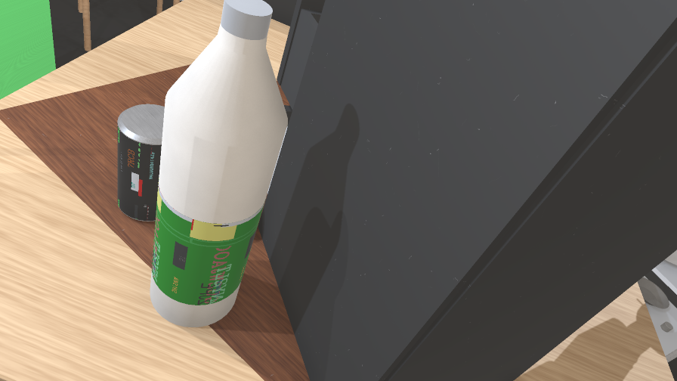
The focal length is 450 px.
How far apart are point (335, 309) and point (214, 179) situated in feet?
0.517

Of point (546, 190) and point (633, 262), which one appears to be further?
point (633, 262)

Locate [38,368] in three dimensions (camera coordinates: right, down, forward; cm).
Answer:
(-25.2, 14.9, 38.1)

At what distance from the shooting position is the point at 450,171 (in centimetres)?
25.9

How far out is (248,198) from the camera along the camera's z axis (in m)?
0.347

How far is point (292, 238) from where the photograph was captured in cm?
47.3

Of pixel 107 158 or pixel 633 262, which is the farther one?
pixel 107 158

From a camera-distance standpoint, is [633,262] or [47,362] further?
[47,362]

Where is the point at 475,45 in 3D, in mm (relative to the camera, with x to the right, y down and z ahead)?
(72, -76, 239)

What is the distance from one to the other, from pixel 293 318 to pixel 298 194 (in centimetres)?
13.3

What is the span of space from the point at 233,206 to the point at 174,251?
7.7 cm

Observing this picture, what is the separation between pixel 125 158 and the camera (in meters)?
0.463

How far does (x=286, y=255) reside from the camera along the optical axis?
0.488 meters

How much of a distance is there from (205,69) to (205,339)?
0.274m

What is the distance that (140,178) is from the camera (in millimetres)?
474

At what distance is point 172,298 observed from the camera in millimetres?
419

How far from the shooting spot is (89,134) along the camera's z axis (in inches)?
23.36

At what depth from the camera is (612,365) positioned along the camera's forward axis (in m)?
0.590

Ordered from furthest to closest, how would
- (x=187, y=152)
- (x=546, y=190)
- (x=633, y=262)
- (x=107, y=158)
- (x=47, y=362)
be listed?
(x=107, y=158) → (x=47, y=362) → (x=633, y=262) → (x=187, y=152) → (x=546, y=190)

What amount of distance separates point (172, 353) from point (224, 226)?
0.156 meters

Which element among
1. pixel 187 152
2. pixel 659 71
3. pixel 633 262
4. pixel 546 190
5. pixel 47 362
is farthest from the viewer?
pixel 47 362

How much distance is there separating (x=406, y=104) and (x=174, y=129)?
0.156 m

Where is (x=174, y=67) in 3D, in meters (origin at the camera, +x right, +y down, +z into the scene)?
(-0.278, -0.208, 0.768)
